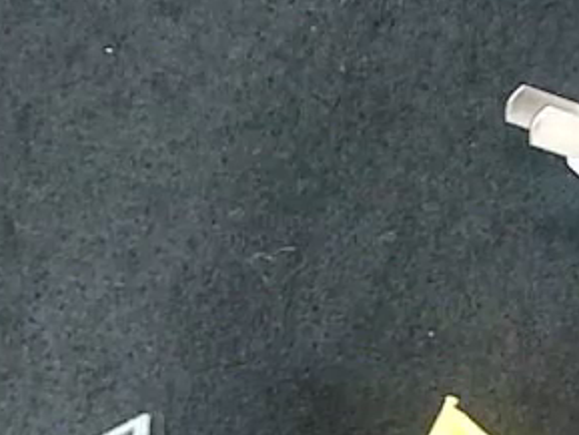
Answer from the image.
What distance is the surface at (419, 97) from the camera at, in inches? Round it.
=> Roughly 6 in.
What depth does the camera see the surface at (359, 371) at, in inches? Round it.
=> Roughly 6 in.
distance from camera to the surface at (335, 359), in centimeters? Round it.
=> Roughly 15 cm.
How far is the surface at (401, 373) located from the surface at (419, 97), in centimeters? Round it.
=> Roughly 5 cm.
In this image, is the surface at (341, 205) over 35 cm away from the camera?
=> No.
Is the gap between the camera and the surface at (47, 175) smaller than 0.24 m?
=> Yes.
